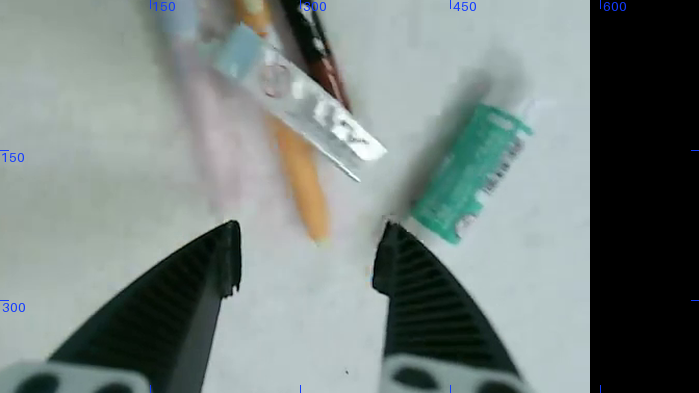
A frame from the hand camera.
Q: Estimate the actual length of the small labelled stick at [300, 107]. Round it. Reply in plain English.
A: The true length of the small labelled stick at [300, 107], not its pixel size, is 6 cm.
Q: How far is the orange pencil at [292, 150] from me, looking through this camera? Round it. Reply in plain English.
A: The camera depth at the orange pencil at [292, 150] is 17 cm.
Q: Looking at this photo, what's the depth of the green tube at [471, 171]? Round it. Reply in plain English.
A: The z-distance from the camera to the green tube at [471, 171] is 16 cm.
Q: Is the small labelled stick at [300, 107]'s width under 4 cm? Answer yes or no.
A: Yes
